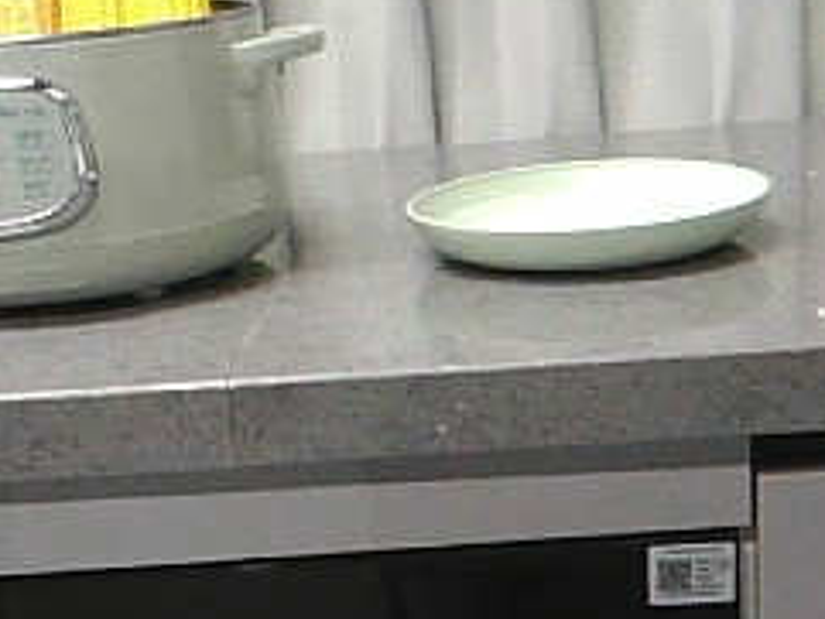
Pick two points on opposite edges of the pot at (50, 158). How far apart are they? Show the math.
Physical size ~ 12.3 cm
Edge pixels: (41, 35), (61, 298)
Apparent size = sqrt((61 - 41)**2 + (298 - 35)**2) = 264 px
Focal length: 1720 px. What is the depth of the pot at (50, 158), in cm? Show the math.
Depth = focal length * physical size / apparent size = 1720 * 12.3 / 264 = 80.1 cm
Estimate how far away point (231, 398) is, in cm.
73.4
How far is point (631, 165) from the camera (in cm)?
100.1
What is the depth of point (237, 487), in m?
0.76
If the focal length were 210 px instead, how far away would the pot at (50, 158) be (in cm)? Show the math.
Depth = focal length * physical size / apparent size = 210 * 12.3 / 264 = 9.8 cm
